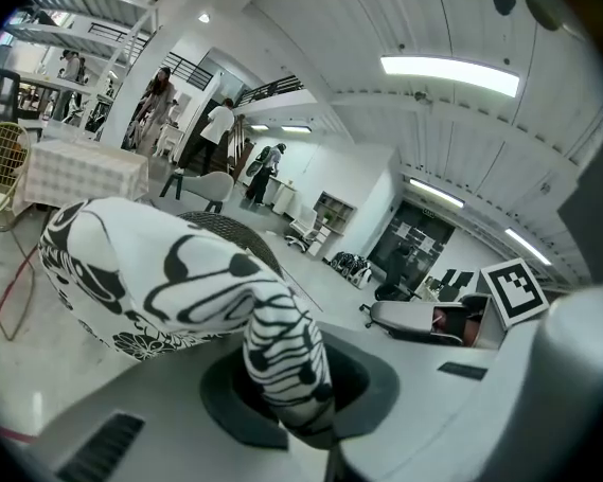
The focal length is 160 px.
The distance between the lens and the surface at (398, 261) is 6.5ft.
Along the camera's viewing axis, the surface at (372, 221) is 12.1ft out.
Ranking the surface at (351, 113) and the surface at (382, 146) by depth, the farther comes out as the surface at (382, 146).
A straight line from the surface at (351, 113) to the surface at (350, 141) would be 2.7ft long.
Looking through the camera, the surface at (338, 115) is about 8.1ft away.
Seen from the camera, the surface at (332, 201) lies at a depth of 10.7ft.
